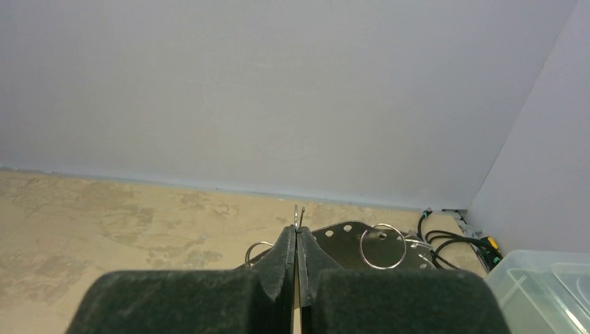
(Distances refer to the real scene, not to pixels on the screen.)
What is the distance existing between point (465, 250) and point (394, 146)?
0.856ft

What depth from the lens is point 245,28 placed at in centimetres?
54.7

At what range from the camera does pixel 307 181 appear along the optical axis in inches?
28.16

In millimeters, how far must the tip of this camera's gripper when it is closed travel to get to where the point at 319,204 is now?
558

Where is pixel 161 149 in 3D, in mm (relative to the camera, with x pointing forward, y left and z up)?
(676, 312, 49)

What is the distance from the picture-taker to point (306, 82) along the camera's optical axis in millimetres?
595

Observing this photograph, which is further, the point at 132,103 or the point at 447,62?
the point at 132,103

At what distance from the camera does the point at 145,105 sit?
0.624 meters

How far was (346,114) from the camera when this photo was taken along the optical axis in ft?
2.059

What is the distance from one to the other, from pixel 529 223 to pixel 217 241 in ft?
1.940

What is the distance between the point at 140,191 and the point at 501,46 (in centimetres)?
78.4

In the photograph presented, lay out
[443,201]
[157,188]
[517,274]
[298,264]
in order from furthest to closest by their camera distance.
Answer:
1. [443,201]
2. [157,188]
3. [517,274]
4. [298,264]

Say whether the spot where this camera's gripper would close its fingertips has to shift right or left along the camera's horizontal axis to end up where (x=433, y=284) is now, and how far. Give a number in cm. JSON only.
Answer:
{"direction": "right", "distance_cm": 1.7}

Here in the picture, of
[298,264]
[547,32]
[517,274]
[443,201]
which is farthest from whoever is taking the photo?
[443,201]

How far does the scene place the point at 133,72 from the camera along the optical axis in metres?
0.588

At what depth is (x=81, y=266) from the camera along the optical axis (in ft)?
1.602

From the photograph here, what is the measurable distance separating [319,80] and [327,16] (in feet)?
0.374

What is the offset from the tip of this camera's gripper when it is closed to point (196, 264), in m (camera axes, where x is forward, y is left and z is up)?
(0.369, 0.177, -0.135)

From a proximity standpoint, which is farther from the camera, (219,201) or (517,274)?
(219,201)

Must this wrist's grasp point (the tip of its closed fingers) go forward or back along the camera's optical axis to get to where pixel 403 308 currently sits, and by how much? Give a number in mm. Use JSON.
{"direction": "back", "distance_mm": 116}

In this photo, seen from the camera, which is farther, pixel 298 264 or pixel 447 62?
pixel 447 62

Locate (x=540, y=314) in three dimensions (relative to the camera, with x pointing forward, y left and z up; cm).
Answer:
(28.6, -23.0, -13.7)

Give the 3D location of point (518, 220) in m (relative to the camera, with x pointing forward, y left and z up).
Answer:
(0.591, -0.431, -0.098)

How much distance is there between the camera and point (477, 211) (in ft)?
2.369

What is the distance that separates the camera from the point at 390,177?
0.708 meters

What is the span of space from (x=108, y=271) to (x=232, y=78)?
1.324ft

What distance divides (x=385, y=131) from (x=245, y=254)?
1.245ft
